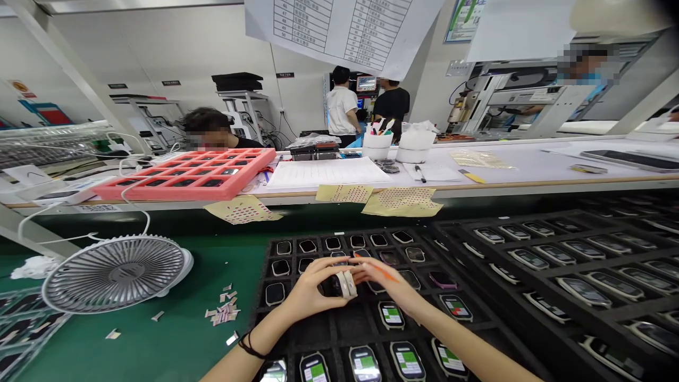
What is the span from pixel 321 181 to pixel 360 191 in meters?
0.100

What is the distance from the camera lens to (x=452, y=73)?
8.129 feet

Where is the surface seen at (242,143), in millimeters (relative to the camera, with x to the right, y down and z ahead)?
(-674, -437, 1108)

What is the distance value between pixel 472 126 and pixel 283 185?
5.273 feet

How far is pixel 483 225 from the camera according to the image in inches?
19.30

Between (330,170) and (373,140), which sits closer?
(330,170)

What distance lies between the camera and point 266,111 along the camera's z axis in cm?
268.9

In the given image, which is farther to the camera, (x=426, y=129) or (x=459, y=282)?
(x=426, y=129)

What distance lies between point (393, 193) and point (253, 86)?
95.79 inches

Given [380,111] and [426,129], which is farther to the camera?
[380,111]

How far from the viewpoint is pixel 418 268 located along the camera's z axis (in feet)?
1.379

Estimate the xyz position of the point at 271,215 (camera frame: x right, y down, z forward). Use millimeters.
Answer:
(-182, 86, 435)

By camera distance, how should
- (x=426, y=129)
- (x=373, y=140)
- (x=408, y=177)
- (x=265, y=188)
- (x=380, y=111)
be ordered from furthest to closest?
(x=380, y=111) → (x=373, y=140) → (x=426, y=129) → (x=408, y=177) → (x=265, y=188)

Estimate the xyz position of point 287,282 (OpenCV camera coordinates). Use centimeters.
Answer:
(-11.8, 27.3, 36.7)

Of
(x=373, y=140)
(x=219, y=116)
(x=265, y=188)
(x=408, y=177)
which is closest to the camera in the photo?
(x=265, y=188)

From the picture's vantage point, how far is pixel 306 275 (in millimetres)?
278

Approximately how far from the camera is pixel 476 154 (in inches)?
25.70

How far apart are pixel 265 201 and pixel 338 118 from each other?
1947 millimetres

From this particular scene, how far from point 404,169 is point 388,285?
1.213ft

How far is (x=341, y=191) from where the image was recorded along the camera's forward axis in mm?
380

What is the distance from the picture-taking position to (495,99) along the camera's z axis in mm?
1136

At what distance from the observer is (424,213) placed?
463 mm

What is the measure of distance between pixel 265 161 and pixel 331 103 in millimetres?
1838
